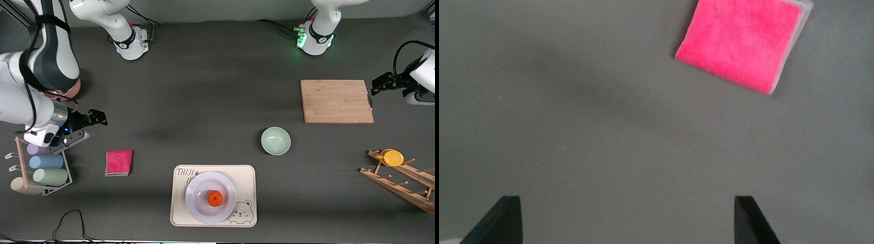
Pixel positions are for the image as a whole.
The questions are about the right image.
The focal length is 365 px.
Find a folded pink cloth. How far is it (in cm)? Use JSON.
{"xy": [742, 41], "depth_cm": 41.6}
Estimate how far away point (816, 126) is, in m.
0.442
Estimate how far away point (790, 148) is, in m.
0.452
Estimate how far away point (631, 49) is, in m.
0.452
